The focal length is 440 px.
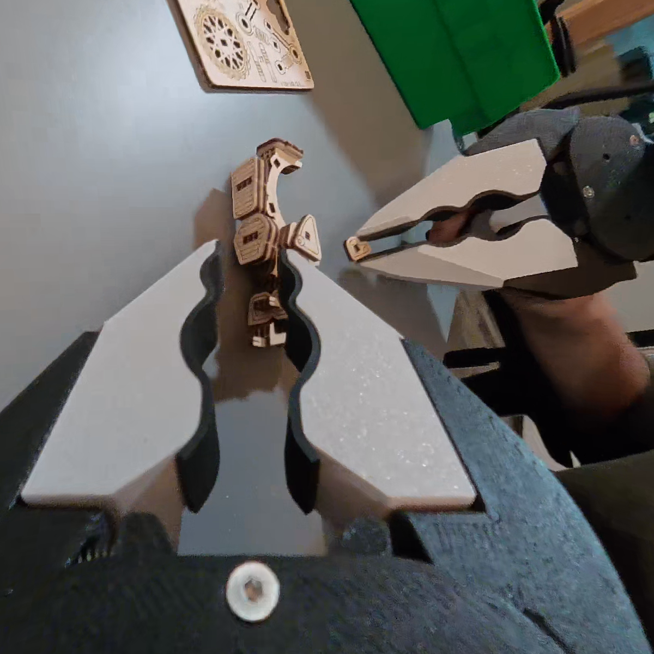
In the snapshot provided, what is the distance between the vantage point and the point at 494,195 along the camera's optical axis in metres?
0.212

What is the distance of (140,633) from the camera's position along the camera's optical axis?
0.154ft

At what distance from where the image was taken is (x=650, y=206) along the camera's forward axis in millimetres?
235

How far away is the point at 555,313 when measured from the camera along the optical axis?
335 millimetres

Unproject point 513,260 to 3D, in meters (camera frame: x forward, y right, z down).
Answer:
(0.211, 0.079, -0.033)

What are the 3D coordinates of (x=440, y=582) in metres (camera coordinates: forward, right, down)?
(0.056, 0.012, 0.029)

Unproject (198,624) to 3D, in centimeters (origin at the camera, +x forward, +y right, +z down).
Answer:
(4.9, -1.5, 3.2)

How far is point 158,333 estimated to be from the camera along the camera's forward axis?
3.57 inches

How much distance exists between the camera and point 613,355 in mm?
383

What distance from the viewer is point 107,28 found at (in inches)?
5.34

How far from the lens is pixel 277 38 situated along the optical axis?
220mm

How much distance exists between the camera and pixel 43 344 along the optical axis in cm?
10.8
